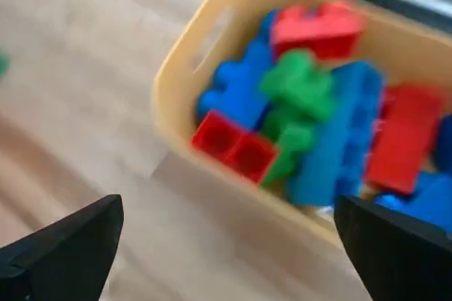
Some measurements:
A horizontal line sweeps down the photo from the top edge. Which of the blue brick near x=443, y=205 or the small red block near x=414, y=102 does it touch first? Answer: the small red block
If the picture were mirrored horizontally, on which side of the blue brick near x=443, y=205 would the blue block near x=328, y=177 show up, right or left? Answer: right
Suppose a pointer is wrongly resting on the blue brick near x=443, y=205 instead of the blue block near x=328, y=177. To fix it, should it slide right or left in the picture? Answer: left
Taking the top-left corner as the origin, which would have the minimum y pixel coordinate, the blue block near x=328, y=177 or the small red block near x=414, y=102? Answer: the small red block
